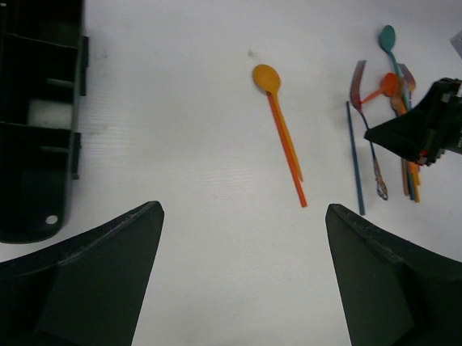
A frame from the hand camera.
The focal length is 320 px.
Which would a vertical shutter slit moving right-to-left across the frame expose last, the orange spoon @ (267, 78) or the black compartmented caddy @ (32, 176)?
the black compartmented caddy
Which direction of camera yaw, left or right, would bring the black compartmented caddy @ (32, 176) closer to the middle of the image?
left
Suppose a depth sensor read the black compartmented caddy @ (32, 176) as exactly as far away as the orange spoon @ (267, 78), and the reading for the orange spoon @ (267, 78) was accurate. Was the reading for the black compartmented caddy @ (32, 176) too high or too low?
too high
